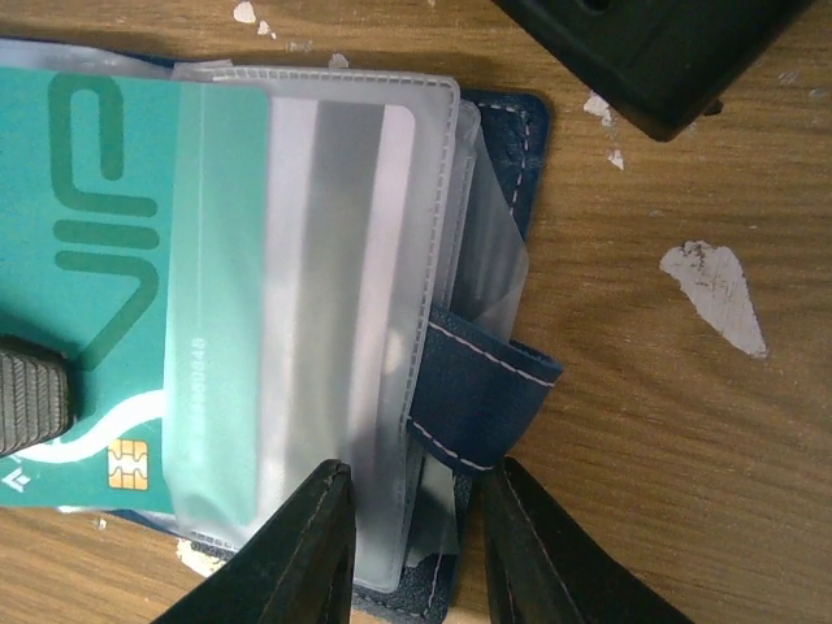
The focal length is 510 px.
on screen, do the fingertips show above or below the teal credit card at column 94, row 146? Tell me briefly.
In the picture, the fingertips are below the teal credit card at column 94, row 146.
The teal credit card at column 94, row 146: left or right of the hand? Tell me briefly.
I'd say left.
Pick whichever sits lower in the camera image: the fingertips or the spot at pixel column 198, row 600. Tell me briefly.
In the camera image, the spot at pixel column 198, row 600 appears lower than the fingertips.
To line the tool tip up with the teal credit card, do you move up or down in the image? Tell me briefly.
Nudge it up.
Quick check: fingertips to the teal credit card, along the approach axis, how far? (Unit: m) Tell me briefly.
About 0.026 metres.
